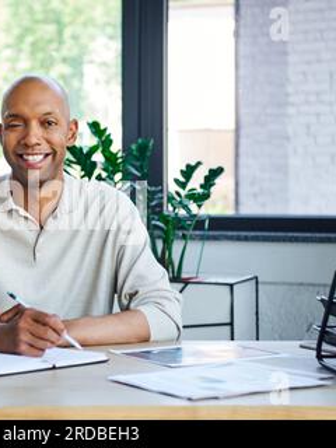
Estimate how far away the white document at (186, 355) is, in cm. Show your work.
Edges: (114, 352), (279, 355)
Actual size: about 32.6 cm
Apparent size = sqrt((279 - 114)^2 + (355 - 352)^2) = 165 px
Focal length: about 940 px
Distance = focal length * actual size / apparent size = 940 * 32.6 / 165 = 185.7 cm
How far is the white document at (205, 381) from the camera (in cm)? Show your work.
Edges: (109, 379), (326, 383)
Actual size: about 36.0 cm
Apparent size = sqrt((326 - 109)^2 + (383 - 379)^2) = 217 px
Distance = focal length * actual size / apparent size = 940 * 36.0 / 217 = 155.9 cm
